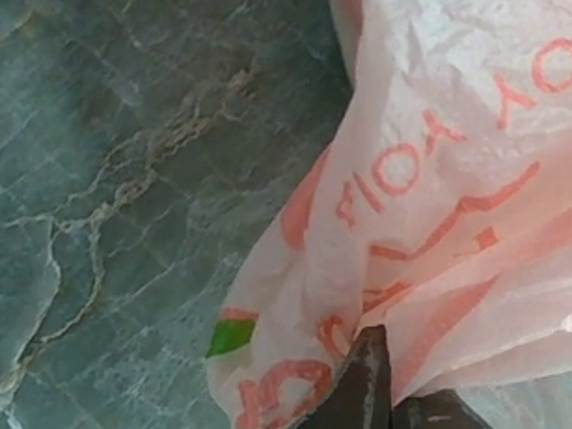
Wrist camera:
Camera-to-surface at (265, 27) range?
approx. 7.5 inches

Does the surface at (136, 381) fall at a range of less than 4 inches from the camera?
no

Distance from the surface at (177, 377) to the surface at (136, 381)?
approx. 0.4 inches

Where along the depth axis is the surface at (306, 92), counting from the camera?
approx. 7.7 inches

